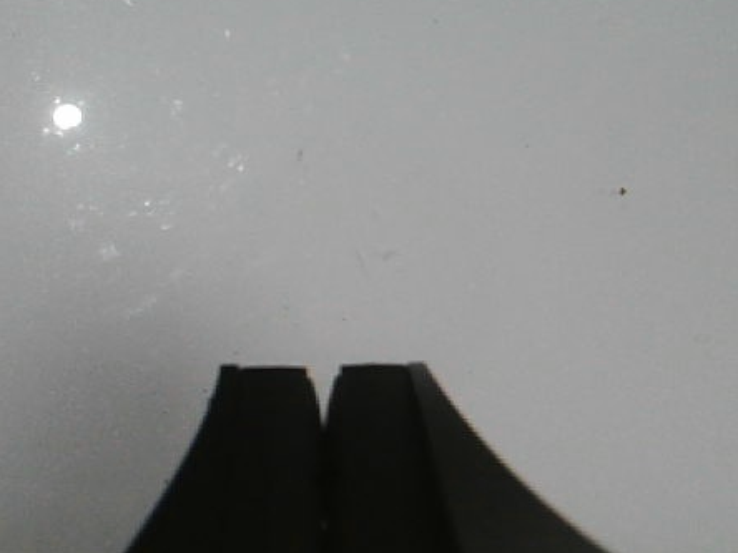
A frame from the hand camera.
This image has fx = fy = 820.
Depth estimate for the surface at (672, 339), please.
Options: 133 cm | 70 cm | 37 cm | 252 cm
37 cm
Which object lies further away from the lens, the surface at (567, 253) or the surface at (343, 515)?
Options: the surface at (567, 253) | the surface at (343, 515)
the surface at (567, 253)
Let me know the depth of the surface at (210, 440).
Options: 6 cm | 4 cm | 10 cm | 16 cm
10 cm
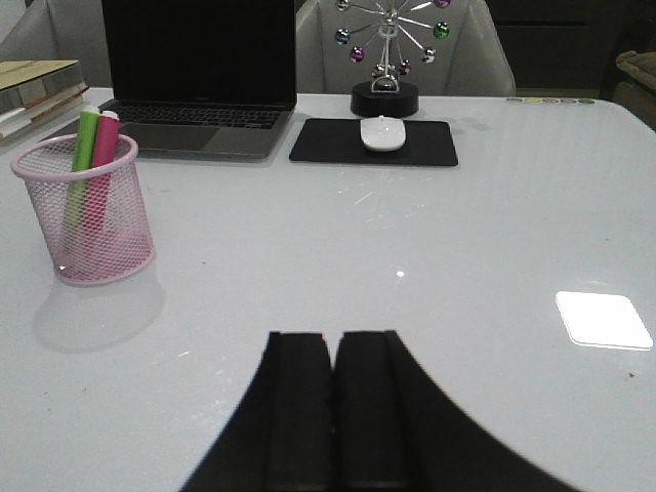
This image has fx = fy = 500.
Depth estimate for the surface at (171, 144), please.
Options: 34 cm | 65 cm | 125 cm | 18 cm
65 cm
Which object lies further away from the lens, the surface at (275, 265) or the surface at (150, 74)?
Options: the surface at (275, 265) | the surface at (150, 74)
the surface at (150, 74)
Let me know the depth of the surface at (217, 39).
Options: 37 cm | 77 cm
77 cm
